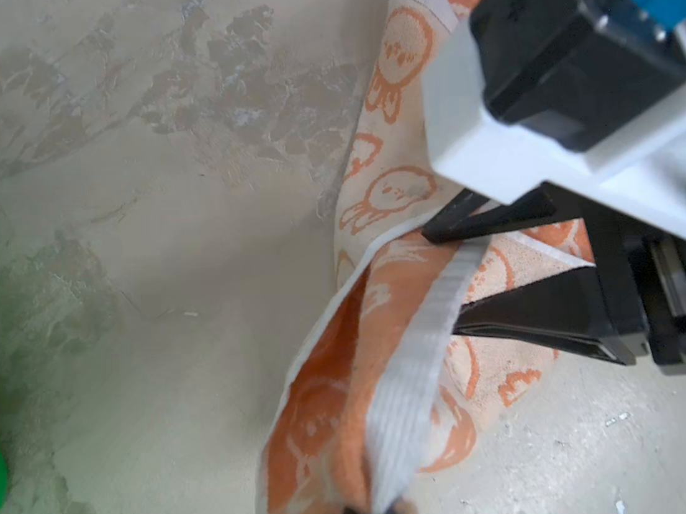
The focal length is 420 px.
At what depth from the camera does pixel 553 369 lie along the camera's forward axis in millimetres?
268

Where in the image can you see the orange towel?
[319,438]

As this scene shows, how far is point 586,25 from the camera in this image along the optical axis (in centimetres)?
6.3

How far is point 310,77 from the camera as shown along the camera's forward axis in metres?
0.32

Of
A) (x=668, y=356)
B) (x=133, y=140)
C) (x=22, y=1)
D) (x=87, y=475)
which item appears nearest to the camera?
(x=668, y=356)

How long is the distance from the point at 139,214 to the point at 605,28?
30.8cm

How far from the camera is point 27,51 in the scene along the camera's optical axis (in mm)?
339

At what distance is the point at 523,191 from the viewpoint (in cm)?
9.3

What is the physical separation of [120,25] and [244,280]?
21.9 cm

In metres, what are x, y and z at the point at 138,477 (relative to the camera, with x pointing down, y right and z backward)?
(0.129, -0.126, -0.279)

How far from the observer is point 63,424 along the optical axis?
28.8 cm

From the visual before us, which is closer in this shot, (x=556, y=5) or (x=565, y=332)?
(x=556, y=5)

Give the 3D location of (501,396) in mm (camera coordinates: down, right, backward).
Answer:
(85, 104, -268)

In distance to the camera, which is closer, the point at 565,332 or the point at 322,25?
the point at 565,332

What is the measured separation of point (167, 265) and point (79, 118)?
12.9 cm

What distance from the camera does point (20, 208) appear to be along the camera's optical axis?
31.6 centimetres

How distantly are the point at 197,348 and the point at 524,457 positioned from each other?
0.728 ft

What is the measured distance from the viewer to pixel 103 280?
30.3 centimetres
